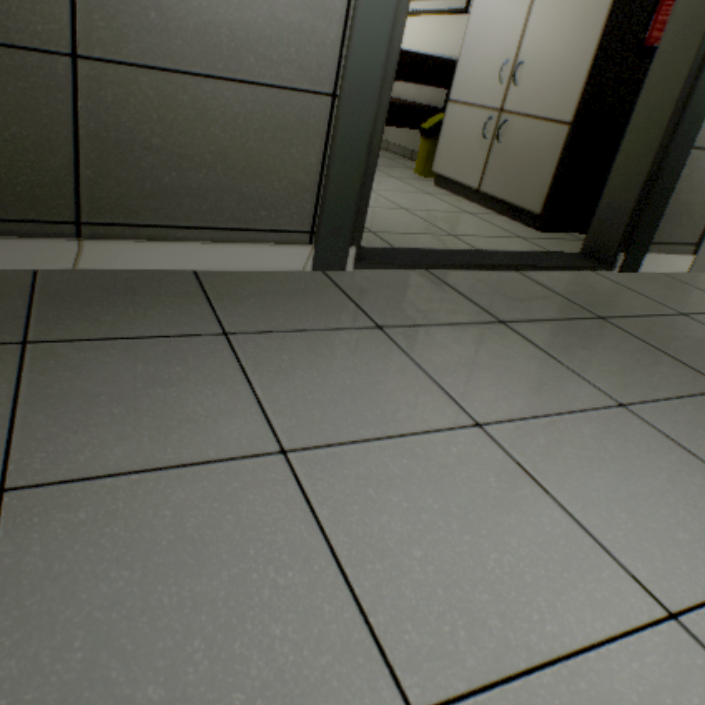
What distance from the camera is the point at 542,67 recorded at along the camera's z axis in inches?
124

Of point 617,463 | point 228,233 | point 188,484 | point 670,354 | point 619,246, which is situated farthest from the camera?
point 619,246

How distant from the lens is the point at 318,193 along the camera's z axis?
1905 mm

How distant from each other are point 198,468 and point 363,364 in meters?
0.59

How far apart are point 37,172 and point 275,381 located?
3.20 feet

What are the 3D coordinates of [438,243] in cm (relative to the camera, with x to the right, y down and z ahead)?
(43, -57, 272)

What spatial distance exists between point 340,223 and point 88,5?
1047 mm

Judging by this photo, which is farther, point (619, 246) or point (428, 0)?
point (428, 0)

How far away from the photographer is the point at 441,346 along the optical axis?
1.67 m

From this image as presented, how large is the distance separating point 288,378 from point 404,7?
51.5 inches

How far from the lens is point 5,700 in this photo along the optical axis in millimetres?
626

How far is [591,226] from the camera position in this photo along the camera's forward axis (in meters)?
2.89

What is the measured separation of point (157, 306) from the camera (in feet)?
5.03

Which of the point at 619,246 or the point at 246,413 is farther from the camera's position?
the point at 619,246

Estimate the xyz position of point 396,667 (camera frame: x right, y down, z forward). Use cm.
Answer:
(5, 42, 77)

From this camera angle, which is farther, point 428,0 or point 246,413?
point 428,0

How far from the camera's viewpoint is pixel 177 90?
1522 millimetres

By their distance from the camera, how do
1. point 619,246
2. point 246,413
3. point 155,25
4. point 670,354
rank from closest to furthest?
point 246,413 → point 155,25 → point 670,354 → point 619,246

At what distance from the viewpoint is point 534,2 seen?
3.15 meters

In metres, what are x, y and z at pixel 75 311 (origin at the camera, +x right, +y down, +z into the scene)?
(-0.77, -0.12, 1.41)

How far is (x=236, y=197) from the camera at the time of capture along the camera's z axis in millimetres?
1777

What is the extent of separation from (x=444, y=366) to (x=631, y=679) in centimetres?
84

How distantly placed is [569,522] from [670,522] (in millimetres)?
230
